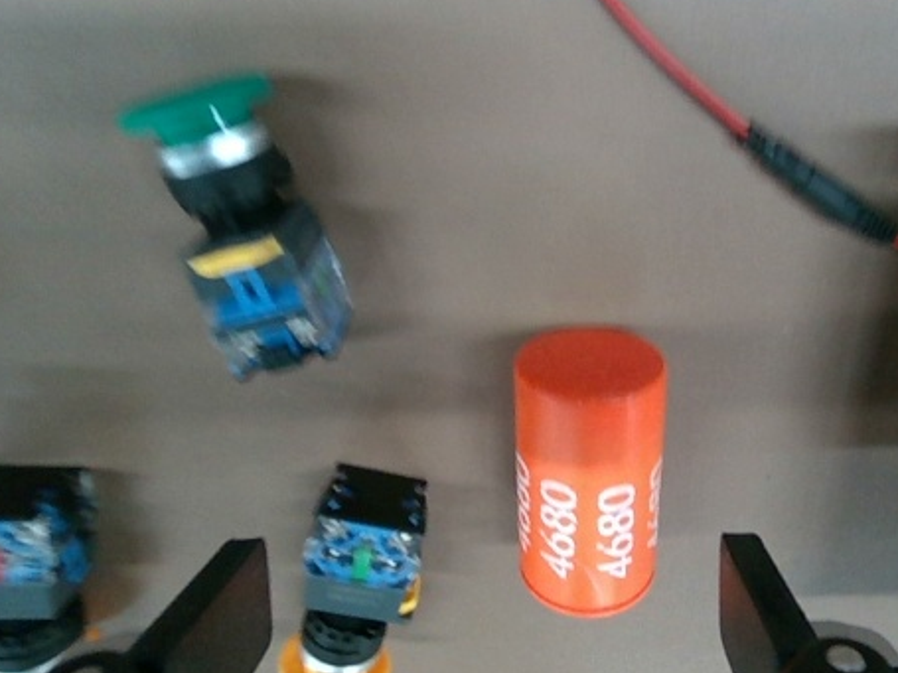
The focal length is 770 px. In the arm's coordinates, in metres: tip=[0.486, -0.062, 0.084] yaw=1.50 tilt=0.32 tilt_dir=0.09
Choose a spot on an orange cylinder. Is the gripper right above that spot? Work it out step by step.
Orange cylinder: pixel (591, 383)
Going straight down, the gripper lands at: (498, 339)
Error right in the image ≈ 0.027 m
Error up in the image ≈ 0.003 m
Image right, in the arm's axes = (cos(yaw), sin(yaw)) = (cos(1.50), sin(1.50)) = (0.071, 0.997)
Image up, in the arm's axes = (-sin(yaw), cos(yaw)) = (-0.997, 0.071)
Move = error right × image right + error up × image up = 0.027 × (0.071, 0.997) + 0.003 × (-0.997, 0.071) = (-0.001, 0.027) m
Goal = tip + move = (0.486, -0.062) + (-0.001, 0.027) = (0.485, -0.035) m
Distance to move = √((-0.001)² + 0.027²) = 0.027 m
Lined up (within 0.02 m)? 0.027 ≥ 0.02, so no
